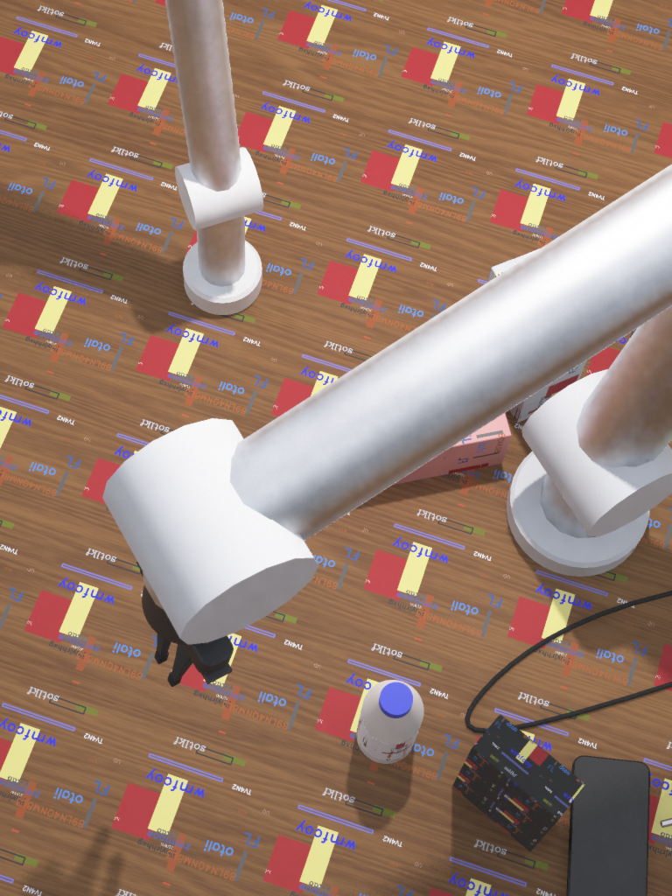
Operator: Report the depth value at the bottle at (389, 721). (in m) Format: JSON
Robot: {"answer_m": 1.49}
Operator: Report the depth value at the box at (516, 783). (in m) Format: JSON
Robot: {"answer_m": 1.43}
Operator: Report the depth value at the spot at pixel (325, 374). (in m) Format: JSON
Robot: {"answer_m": 1.75}
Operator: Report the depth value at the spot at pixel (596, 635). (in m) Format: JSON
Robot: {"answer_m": 1.65}
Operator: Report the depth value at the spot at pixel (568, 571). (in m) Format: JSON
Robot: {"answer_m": 1.66}
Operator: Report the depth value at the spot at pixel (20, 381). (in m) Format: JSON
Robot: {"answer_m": 1.73}
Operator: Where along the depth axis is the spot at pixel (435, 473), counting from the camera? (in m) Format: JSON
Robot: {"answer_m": 1.70}
